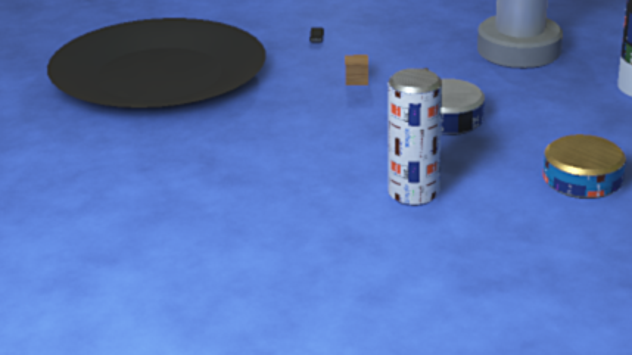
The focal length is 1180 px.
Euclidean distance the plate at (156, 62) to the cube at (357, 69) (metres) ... 0.26
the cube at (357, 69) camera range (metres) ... 1.44
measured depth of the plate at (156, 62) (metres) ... 1.51
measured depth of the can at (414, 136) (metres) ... 1.16
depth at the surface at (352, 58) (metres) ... 1.45
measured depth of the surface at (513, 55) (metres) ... 1.47
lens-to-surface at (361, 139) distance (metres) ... 1.33
